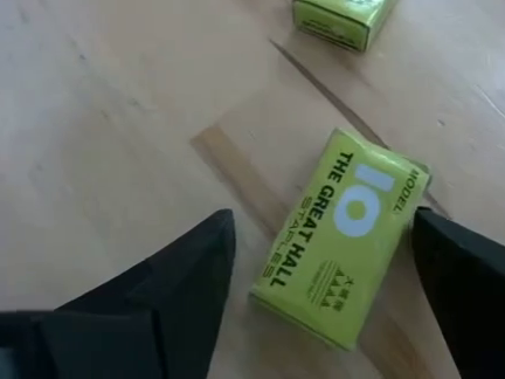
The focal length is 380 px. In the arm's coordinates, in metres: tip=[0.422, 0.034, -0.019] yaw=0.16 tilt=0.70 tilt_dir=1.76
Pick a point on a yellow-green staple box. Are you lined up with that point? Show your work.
Yellow-green staple box: at (343, 238)
Going straight down, the gripper lands at: (333, 231)
Gap right in the picture: about 0.000 m
Gap up in the picture: about -0.005 m
Picture right, in the arm's axes = (cos(yaw), sin(yaw)) = (cos(0.16), sin(0.16)) = (0.987, 0.159)
Picture up, in the arm's axes = (-sin(yaw), cos(yaw)) = (-0.159, 0.987)
Move = gap right * picture right + gap up * picture up = 0.000 * (0.987, 0.159) + (-0.005) * (-0.159, 0.987) = (0.001, -0.005) m
Target = tip + move = (0.422, 0.034) + (0.001, -0.005) = (0.423, 0.029) m
Distance to move = sqrt(0.001^2 + (-0.005)^2) = 0.005 m
Lined up (within 0.02 m)? 0.005 < 0.02, so yes
